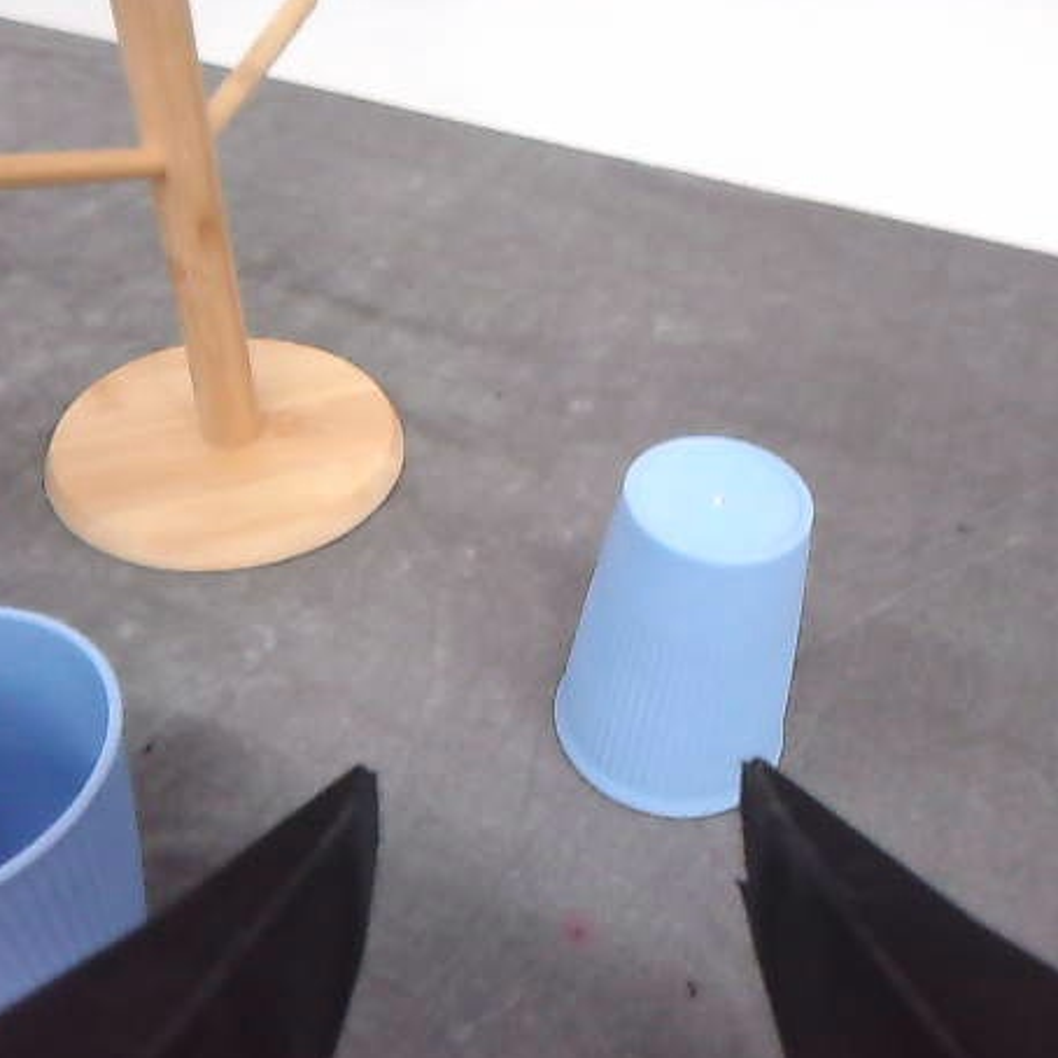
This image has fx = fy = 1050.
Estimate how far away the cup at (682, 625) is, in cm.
34.9
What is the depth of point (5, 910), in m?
0.221
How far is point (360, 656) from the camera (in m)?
0.395
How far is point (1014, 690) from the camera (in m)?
0.406
